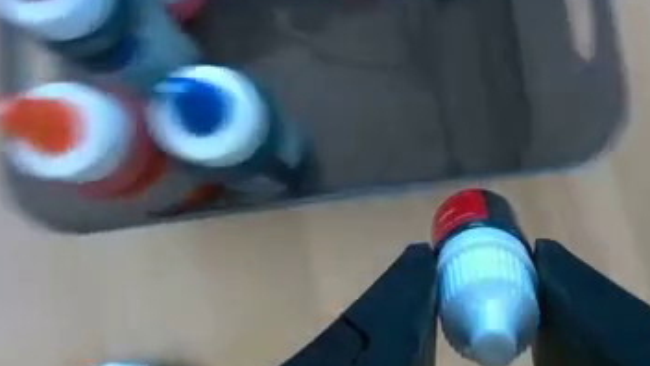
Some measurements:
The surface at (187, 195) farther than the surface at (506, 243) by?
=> by 5.4in
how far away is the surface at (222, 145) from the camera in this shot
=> Depth: 7.1in.
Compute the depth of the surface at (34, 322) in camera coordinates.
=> About 10.5in from the camera.
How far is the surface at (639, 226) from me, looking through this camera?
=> Approximately 9.8in.
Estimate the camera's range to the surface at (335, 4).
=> The surface at (335, 4) sits about 10.8in away.
